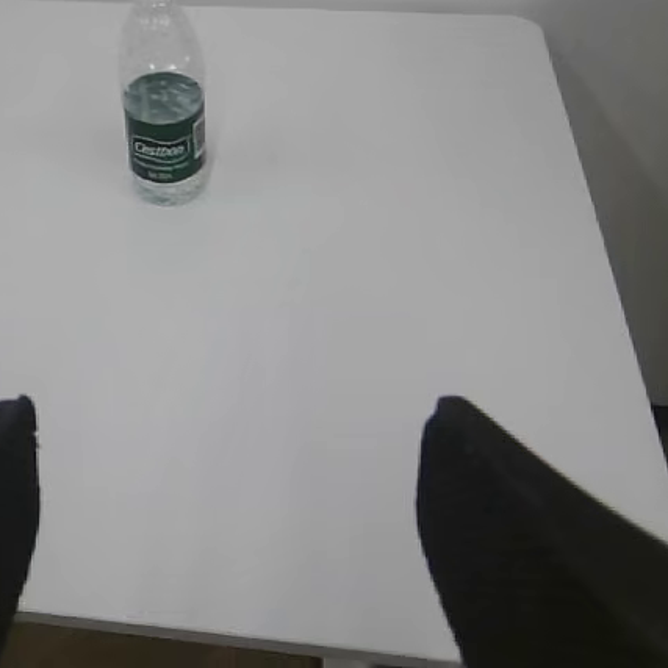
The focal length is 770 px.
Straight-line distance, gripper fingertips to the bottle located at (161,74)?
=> 41.1 centimeters.
